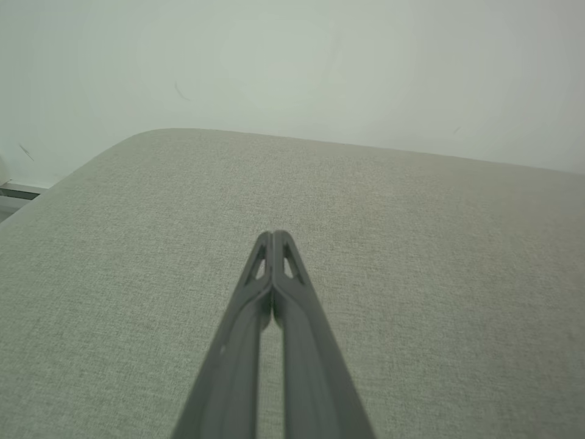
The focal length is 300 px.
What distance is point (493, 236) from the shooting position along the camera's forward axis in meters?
0.294

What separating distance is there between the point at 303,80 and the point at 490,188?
397mm

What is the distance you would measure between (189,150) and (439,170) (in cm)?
34.2

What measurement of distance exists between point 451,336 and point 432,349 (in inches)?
0.75

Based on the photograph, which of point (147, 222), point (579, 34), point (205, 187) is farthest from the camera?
point (579, 34)

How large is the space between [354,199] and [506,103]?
0.490 m

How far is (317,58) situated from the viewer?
585mm

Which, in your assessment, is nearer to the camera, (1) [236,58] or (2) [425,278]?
(2) [425,278]

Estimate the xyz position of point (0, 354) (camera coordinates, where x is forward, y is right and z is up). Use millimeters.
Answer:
(166, -188, -87)

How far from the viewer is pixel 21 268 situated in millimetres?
223

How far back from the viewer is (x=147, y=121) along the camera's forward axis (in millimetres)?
673

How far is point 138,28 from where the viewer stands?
57.4 cm

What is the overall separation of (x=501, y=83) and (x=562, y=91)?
11.8 centimetres

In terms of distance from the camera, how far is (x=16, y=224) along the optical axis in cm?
26.9

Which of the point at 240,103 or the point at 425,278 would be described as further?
the point at 240,103

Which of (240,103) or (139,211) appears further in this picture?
(240,103)

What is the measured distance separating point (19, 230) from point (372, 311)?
0.333 meters

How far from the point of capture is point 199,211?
0.290 meters

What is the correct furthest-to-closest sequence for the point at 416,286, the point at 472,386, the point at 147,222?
1. the point at 147,222
2. the point at 416,286
3. the point at 472,386

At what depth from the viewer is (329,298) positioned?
0.734 feet

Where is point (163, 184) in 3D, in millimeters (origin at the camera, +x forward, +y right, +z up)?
(329, -147, 40)

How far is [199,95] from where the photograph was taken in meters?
0.634

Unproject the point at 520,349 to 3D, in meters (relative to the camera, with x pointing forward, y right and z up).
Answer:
(0.206, 0.157, -0.090)
